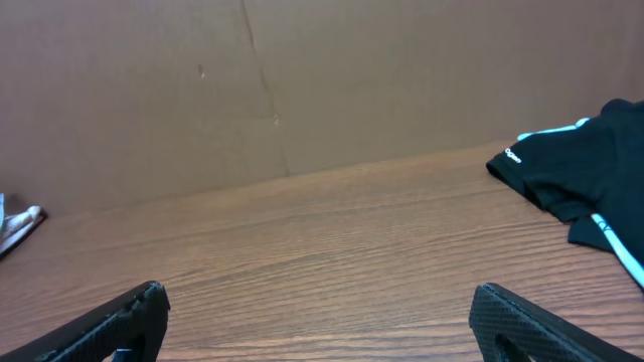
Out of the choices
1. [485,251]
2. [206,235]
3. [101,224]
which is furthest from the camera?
[101,224]

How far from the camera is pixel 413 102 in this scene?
565mm

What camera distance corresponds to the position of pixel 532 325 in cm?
6.9

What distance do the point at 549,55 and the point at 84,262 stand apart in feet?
2.672

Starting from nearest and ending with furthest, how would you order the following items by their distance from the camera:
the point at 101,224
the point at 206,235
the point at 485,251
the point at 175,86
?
the point at 485,251, the point at 206,235, the point at 175,86, the point at 101,224

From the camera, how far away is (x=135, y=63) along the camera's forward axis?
548 mm

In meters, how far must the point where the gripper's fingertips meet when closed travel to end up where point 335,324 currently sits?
0.238

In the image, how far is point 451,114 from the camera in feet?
1.876

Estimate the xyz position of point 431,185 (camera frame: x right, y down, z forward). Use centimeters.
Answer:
(17.3, 0.9, 50.3)

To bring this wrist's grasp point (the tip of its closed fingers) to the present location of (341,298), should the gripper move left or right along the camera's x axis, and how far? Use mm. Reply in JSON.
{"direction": "right", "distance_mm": 23}

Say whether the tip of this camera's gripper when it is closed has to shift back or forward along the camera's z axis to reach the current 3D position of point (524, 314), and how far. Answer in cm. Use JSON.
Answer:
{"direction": "back", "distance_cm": 2.3}

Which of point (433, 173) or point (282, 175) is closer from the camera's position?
point (433, 173)

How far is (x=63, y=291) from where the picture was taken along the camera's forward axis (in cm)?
45.1

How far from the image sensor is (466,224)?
40.0 centimetres

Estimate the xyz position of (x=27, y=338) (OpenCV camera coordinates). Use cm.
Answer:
(-34.2, 18.7, 38.1)

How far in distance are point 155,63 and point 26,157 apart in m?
0.354

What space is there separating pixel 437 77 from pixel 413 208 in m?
0.238

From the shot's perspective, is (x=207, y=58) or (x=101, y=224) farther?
(x=101, y=224)

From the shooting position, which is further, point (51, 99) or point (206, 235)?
point (51, 99)

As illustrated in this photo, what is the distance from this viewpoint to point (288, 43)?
1.735ft

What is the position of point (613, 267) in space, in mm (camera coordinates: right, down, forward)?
(272, 82, 299)

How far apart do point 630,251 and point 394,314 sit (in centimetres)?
22.5

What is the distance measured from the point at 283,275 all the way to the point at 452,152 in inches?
15.13

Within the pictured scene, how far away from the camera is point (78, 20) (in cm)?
51.9

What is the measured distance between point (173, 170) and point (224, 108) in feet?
0.570

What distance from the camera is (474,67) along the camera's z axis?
0.535 m

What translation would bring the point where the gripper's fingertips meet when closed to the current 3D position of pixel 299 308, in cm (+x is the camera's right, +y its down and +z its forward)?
(-2.0, 9.8, 24.2)
